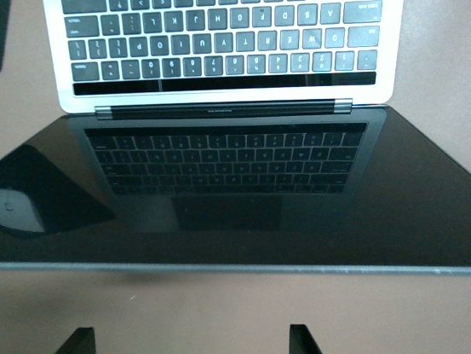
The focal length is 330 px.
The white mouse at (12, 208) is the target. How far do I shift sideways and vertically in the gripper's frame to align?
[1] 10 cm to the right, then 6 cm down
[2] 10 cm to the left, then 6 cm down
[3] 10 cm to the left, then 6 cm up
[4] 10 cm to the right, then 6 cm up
3
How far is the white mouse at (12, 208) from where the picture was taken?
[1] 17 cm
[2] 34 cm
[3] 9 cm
1
